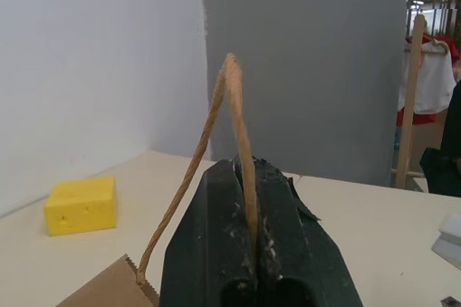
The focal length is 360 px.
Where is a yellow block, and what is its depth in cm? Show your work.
Pixel: (80, 205)
Endpoints: (45, 210), (115, 201)
Size in pixels = sqrt((115 - 45)^2 + (210 - 201)^2) = 71 px
True size: about 9.9 cm
Distance = focal length * true size / size in pixels = 360 * 9.9 / 71 = 50.2 cm
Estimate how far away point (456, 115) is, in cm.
97.3
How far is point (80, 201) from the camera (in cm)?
52.1
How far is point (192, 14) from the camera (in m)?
0.92
